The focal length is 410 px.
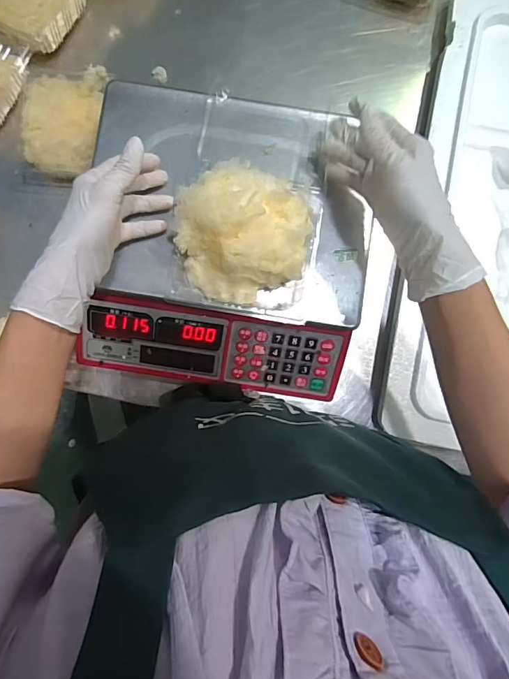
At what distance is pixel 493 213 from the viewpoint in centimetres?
51.1

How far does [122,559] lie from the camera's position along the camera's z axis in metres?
0.20

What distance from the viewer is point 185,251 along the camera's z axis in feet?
1.22

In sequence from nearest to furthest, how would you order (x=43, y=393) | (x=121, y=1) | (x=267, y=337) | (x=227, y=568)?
(x=227, y=568), (x=43, y=393), (x=267, y=337), (x=121, y=1)

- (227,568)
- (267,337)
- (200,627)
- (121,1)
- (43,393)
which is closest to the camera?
(200,627)

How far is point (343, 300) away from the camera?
423 millimetres

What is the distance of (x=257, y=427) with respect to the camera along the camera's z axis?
30.9 cm

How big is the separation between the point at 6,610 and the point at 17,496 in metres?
0.10

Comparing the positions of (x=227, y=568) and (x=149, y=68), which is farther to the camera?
(x=149, y=68)

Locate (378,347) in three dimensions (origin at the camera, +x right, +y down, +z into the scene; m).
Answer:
(0.151, 0.006, 0.529)

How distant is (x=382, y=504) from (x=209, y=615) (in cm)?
10.8

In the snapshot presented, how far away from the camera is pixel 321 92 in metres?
0.53

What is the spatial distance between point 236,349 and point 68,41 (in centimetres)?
46.2

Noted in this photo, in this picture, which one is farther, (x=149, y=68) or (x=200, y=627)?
(x=149, y=68)

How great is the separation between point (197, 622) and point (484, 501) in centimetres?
20.6

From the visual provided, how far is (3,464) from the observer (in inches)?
12.00

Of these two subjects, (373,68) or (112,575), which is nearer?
(112,575)

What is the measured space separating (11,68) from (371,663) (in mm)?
629

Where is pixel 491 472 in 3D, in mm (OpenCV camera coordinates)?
(189, 104, 363)

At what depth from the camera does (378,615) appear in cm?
20.9

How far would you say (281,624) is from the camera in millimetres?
190

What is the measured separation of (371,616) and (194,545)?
8.6 centimetres

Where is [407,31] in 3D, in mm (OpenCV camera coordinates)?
(202, -409, 524)
